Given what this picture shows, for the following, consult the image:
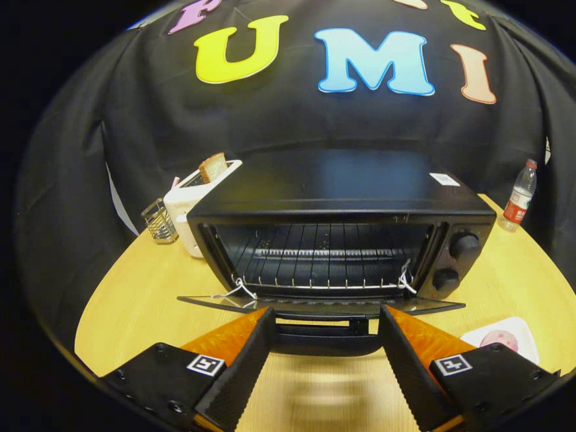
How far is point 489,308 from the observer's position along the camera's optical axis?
18.8cm

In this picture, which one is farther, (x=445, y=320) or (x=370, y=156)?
(x=370, y=156)

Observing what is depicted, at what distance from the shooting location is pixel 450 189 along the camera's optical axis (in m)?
0.18

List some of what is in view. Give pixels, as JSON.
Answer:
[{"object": "white plate", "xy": [524, 333]}, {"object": "wooden table", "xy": [518, 279]}]

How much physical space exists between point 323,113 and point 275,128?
0.14 m

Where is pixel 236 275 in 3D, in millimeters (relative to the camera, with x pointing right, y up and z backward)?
(-73, -90, -272)

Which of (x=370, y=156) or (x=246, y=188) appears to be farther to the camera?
(x=370, y=156)

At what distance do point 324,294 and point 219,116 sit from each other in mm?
608

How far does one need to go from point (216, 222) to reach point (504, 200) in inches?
40.87

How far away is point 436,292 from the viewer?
0.688 ft

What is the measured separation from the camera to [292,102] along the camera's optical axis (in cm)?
51.9

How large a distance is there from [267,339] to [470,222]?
21.4 cm

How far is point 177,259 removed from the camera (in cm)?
42.2

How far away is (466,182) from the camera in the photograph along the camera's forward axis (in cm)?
55.4

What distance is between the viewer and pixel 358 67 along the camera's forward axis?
1.416ft

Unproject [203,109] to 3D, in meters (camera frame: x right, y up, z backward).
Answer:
(-0.286, 0.373, -0.544)

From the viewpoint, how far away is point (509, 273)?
0.751 ft

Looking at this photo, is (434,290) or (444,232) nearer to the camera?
(444,232)
